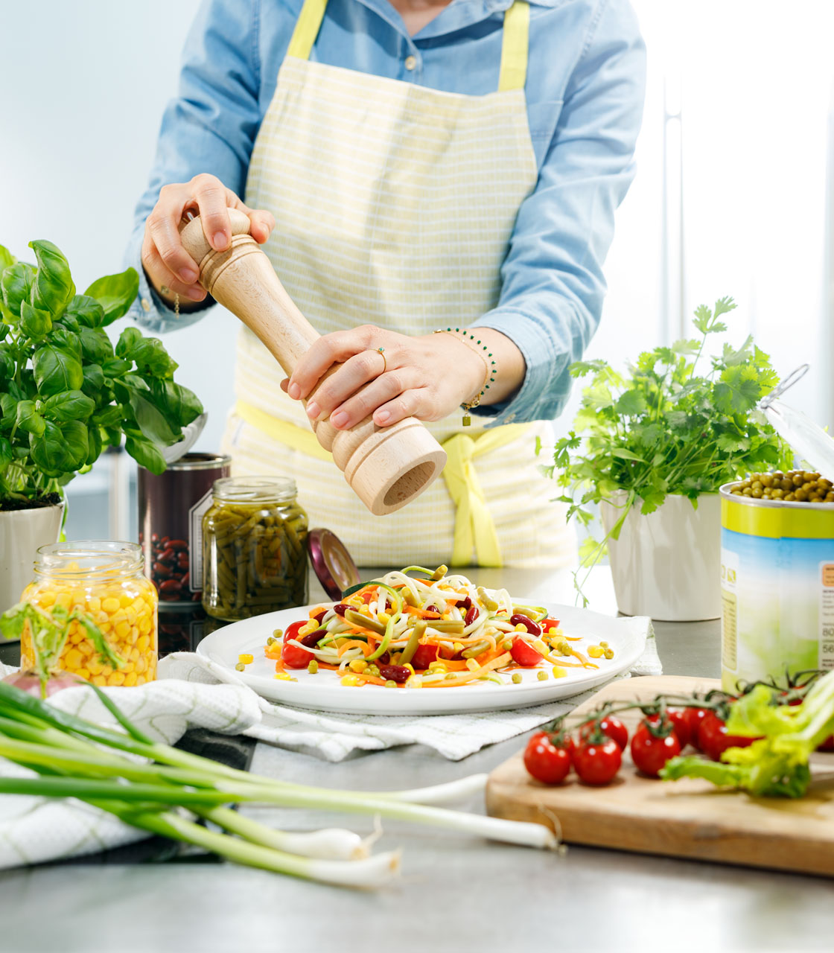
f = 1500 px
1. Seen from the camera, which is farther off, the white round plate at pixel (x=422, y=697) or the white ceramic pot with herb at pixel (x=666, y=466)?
white ceramic pot with herb
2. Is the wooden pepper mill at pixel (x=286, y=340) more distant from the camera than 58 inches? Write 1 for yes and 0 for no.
0
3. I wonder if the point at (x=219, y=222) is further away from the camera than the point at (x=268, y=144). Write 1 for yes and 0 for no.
0
